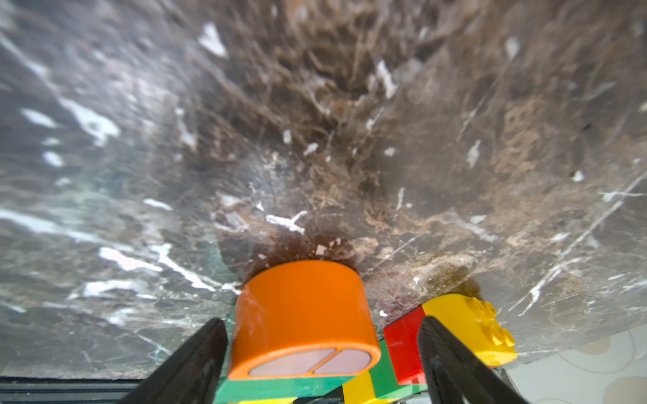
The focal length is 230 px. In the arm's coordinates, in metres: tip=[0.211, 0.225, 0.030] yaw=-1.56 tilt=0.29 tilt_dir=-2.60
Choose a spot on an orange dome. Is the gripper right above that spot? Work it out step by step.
Orange dome: at (300, 314)
Going straight down, the gripper lands at: (324, 330)
Gap right in the image ≈ -0.009 m
Gap up in the image ≈ 0.017 m
Image right, in the arm's axes = (cos(yaw), sin(yaw)) = (cos(-1.56), sin(-1.56)) = (0.011, -1.000)
Image up, in the arm's axes = (-sin(yaw), cos(yaw)) = (1.000, 0.011)
Move = gap right · image right + gap up · image up = -0.009 · (0.011, -1.000) + 0.017 · (1.000, 0.011) = (0.017, 0.009) m
Target = tip + move = (0.211, 0.225) + (0.017, 0.009) = (0.228, 0.234) m
Distance to move = √(0.017² + 0.009²) = 0.019 m
Lined up (within 0.02 m)? 0.019 < 0.02, so yes
